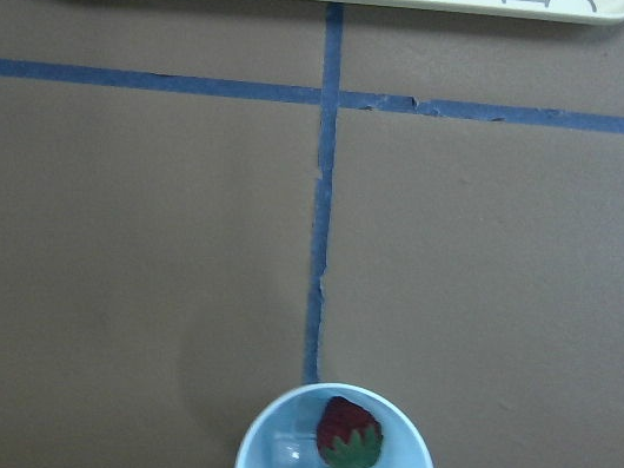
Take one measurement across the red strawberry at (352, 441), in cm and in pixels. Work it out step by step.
Physical size ≈ 3.2 cm
Edges: (318, 424), (378, 454)
Size in the image = √((378 − 318)² + (454 − 424)²) = 67 px
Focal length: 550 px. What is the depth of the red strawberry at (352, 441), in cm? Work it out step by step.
Distance from the camera = focal length × physical size ÷ size in the image = 550 × 3.2 ÷ 67 = 26.3 cm
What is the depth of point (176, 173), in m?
0.30
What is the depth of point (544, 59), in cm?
31.8
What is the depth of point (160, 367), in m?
0.29
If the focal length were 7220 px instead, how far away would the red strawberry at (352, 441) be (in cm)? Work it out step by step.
Distance from the camera = focal length × physical size ÷ size in the image = 7220 × 3.2 ÷ 67 = 344.8 cm
